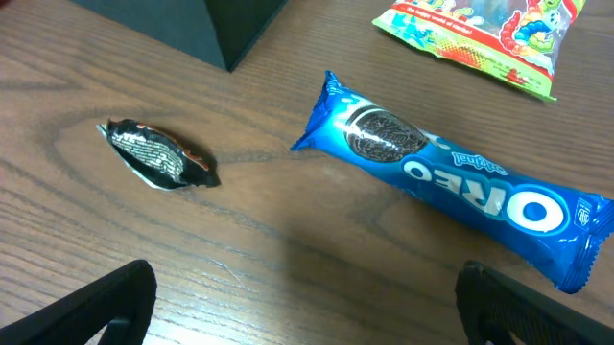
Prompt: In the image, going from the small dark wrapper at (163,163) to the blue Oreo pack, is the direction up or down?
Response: down

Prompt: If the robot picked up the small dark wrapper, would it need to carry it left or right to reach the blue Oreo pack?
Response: right

